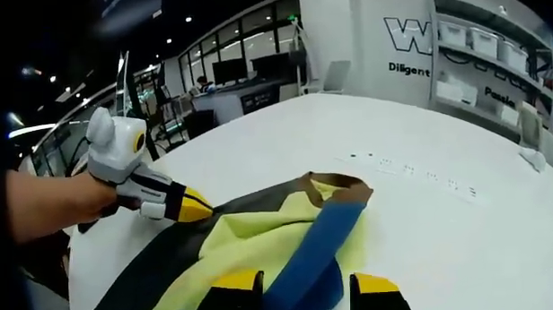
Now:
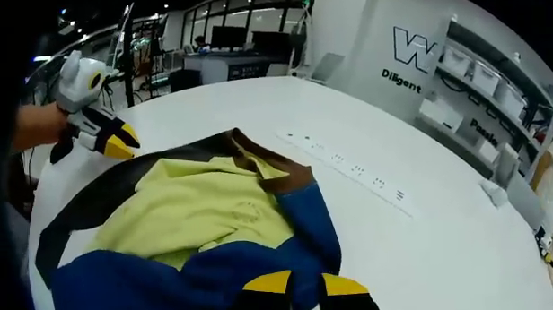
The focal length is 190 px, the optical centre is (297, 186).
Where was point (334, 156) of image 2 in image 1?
[403, 168]
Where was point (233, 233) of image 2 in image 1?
hidden
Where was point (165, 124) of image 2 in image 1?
[204, 171]
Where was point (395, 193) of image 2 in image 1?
[468, 192]
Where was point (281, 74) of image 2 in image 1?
[295, 94]
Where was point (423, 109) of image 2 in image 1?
[439, 92]
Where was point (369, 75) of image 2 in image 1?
[378, 73]
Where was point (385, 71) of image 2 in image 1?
[391, 64]
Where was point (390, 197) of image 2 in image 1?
[467, 197]
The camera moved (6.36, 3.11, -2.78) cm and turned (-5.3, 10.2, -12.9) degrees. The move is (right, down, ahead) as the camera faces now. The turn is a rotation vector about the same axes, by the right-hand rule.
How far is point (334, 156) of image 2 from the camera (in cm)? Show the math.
Match in image 1: (403, 168)
Lens distortion: too large to triangulate
Depth ≈ 33.5 cm
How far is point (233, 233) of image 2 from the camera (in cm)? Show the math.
Match in image 1: hidden, so can't triangulate
Depth ≈ 16.8 cm
